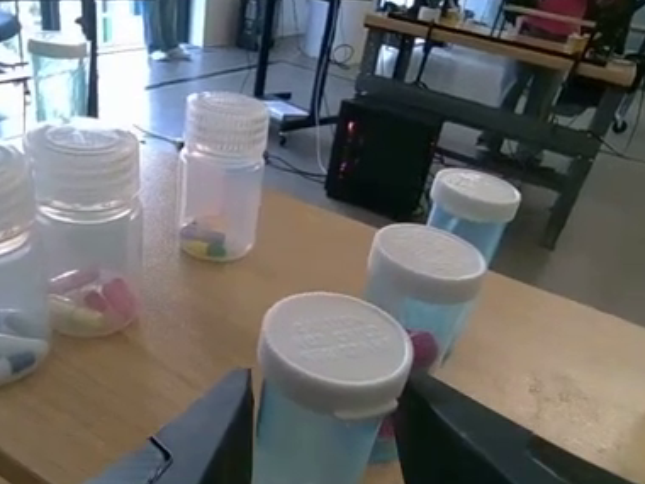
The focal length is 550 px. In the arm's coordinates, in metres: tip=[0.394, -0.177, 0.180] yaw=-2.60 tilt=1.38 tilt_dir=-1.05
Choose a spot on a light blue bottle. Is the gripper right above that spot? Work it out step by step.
Light blue bottle: at (316, 438)
Going straight down, the gripper lands at: (331, 388)
Error right in the picture ≈ -0.004 m
Error up in the picture ≈ -0.017 m
Picture right, in the arm's axes = (cos(yaw), sin(yaw)) = (cos(-2.60), sin(-2.60)) = (-0.857, -0.516)
Picture up, in the arm's axes = (-sin(yaw), cos(yaw)) = (0.516, -0.857)
Move = error right × picture right + error up × picture up = -0.004 × (-0.857, -0.516) + (-0.017) × (0.516, -0.857) = (-0.005, 0.017) m
New position = tip + move = (0.394, -0.177) + (-0.005, 0.017) = (0.389, -0.160) m
Distance to move = √((-0.005)² + 0.017²) = 0.018 m
Lined up (within 0.02 m)? 0.018 < 0.02, so yes
